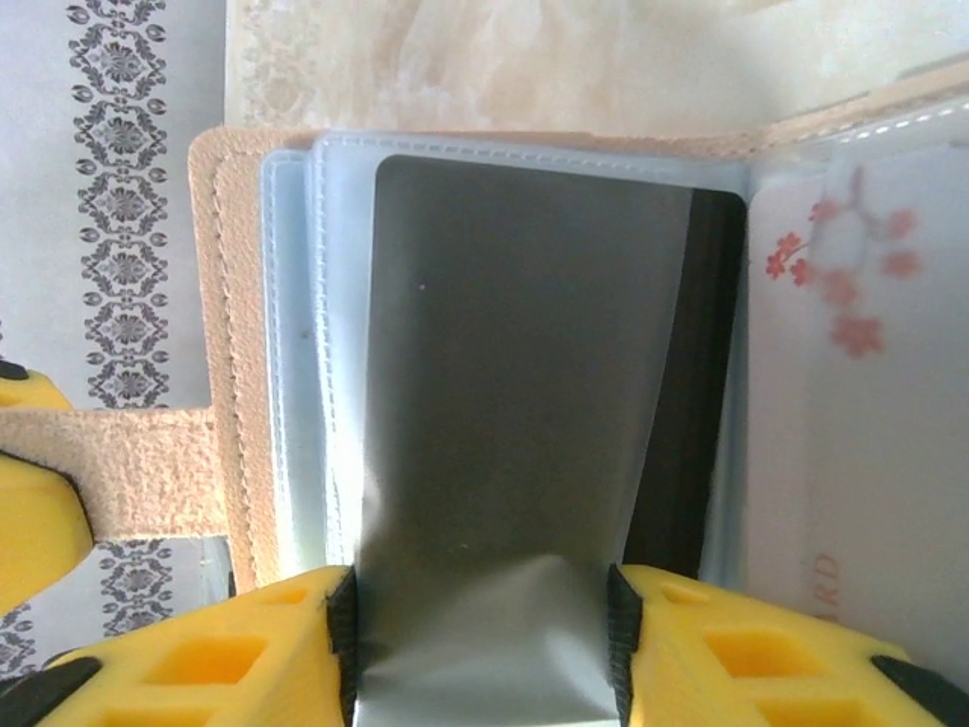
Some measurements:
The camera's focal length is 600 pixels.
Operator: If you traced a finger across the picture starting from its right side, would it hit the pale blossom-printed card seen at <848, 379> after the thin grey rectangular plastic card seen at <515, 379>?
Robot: no
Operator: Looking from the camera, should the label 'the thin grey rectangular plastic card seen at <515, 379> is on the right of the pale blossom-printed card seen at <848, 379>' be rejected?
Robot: yes
